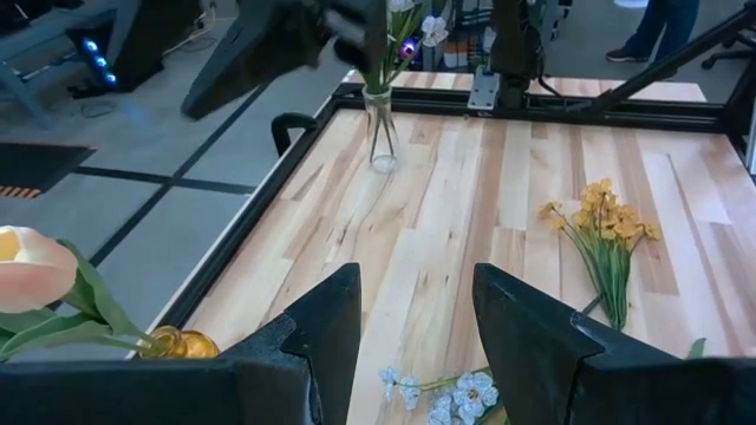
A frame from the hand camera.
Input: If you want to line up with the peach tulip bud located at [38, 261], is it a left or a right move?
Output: left
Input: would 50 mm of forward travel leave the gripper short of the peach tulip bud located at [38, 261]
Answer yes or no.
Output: no
